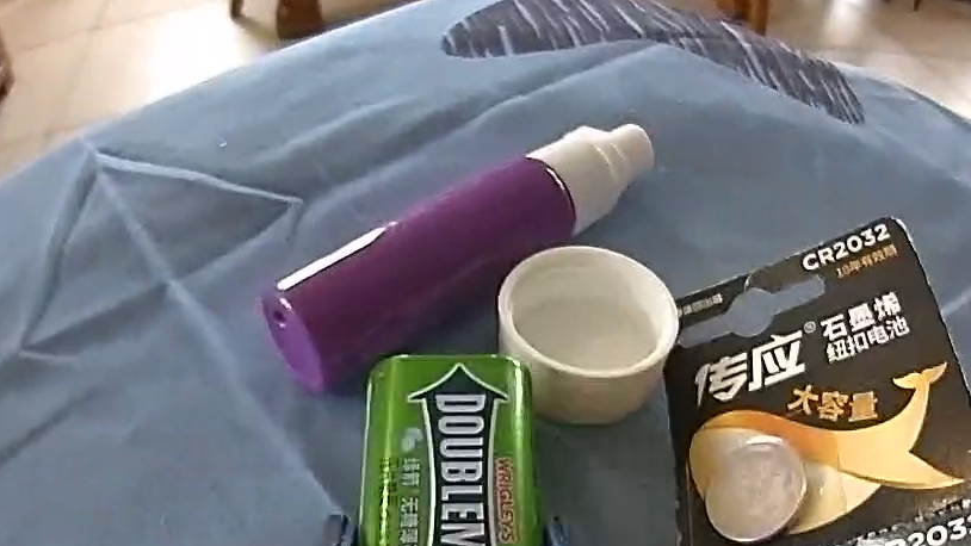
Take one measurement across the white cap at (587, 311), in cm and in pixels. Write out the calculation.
Physical size ≈ 3.7 cm
Endpoints: (587, 246), (587, 426)
Size in pixels = 426 - 246 = 180 px
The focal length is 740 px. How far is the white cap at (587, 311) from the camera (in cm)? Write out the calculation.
Depth = focal length · physical size / size in pixels = 740 · 3.7 / 180 = 15.2 cm
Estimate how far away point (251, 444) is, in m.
0.143
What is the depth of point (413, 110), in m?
0.205
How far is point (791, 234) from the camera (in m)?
0.178
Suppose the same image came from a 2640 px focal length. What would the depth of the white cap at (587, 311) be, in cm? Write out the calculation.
Depth = focal length · physical size / size in pixels = 2640 · 3.7 / 180 = 54.3 cm
